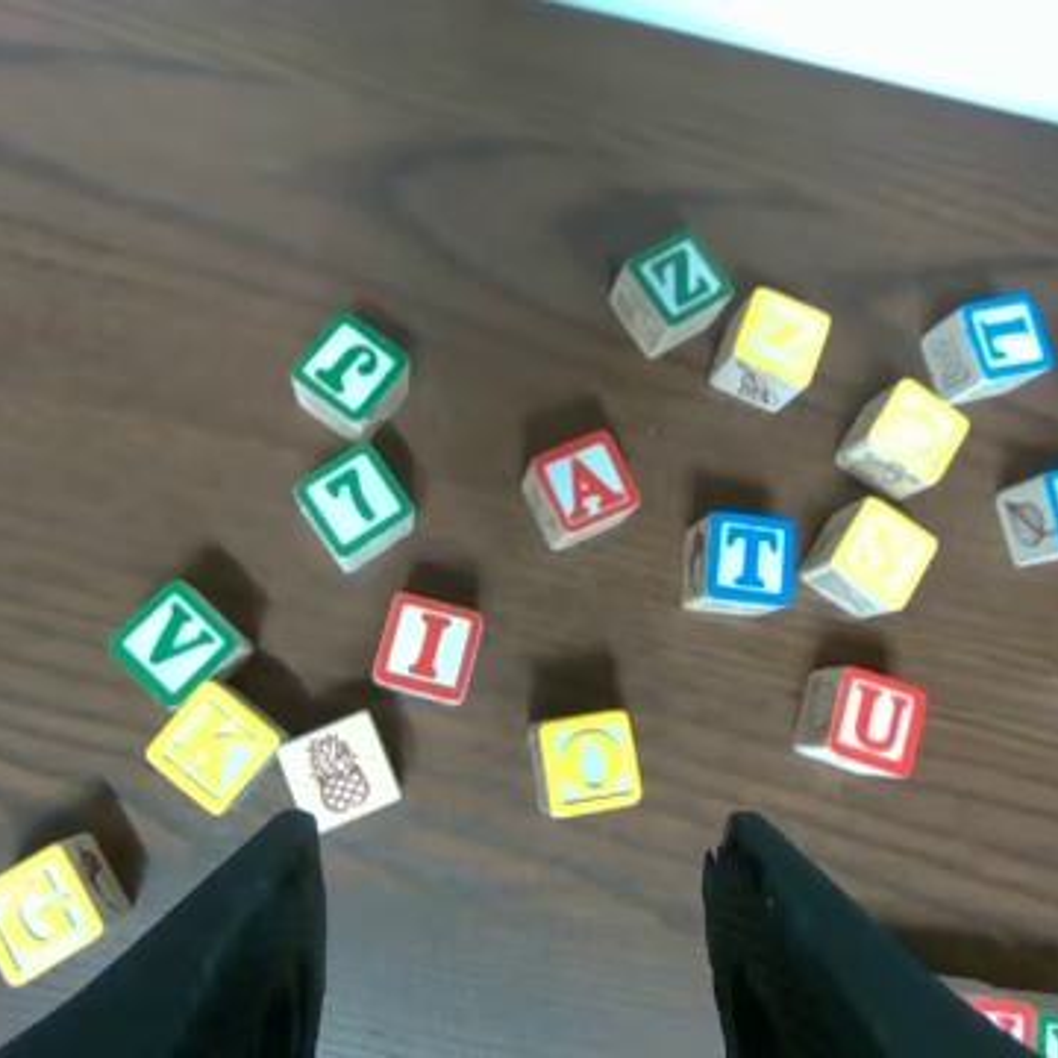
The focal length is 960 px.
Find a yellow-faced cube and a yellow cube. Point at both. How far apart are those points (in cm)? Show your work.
Yellow-faced cube: pixel (218, 739), depth ≈ 29.3 cm
Yellow cube: pixel (583, 753), depth ≈ 30.5 cm
Gap in the image plane ≈ 11.3 cm
Depth gap = 30.5 - 29.3 = 1.2 cm
Total distance = √(gap in the image plane² + depth gap²) = √(11.3² + 1.2²) = 11.4 cm
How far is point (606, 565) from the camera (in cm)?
34.9
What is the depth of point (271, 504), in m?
0.339
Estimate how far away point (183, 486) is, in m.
0.337
